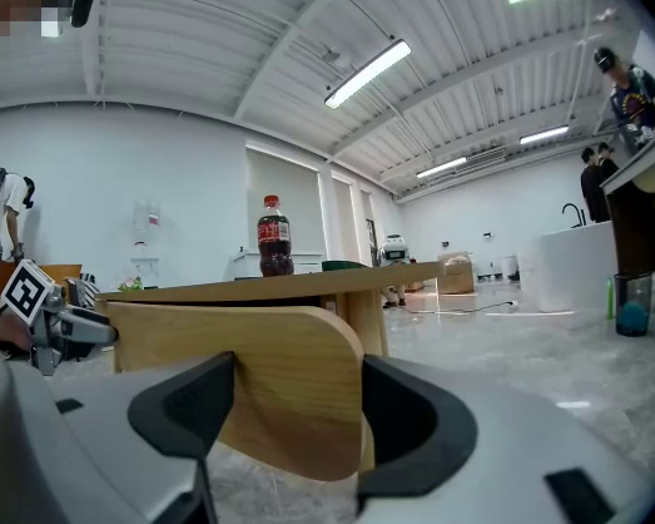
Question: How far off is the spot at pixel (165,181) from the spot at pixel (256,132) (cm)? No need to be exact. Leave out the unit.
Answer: 162

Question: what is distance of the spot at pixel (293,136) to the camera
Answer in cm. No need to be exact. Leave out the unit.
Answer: 281

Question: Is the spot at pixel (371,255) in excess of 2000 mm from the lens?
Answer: yes

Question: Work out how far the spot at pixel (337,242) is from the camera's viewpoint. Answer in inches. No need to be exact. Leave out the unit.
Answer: 134

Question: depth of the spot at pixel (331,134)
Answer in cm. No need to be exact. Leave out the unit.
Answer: 305

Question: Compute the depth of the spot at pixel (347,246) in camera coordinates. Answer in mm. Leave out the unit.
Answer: 3855

